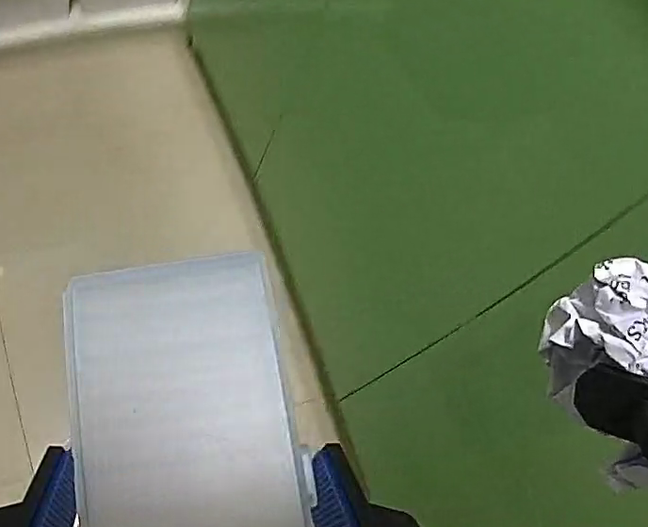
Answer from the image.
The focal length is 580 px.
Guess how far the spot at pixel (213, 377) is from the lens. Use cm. 12
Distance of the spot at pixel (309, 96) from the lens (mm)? 731
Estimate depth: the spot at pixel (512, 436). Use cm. 51
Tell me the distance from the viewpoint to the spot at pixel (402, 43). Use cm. 54
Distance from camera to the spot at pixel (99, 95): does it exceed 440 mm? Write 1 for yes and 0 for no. 1
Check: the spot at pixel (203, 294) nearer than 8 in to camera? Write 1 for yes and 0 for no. 1
